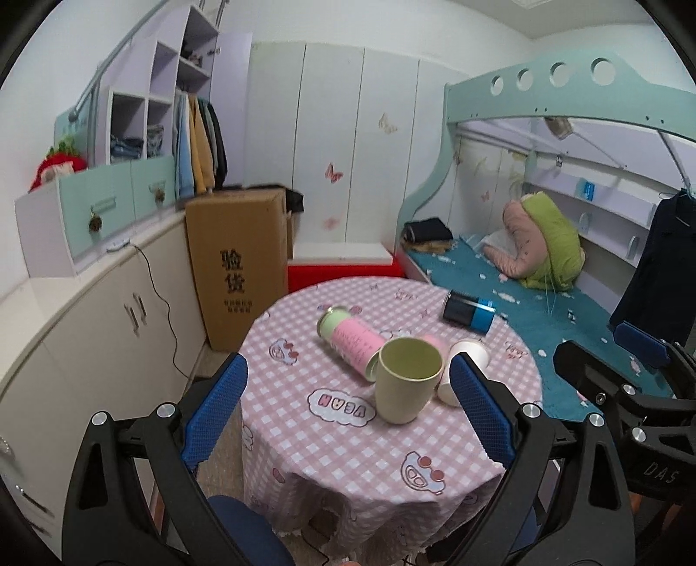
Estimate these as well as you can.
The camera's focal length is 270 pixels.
1. Point to the pink-and-green canister, then give the depth in millimeters.
(353, 344), 392 millimeters
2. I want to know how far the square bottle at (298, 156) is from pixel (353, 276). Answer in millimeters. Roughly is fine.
No square bottle in this image.
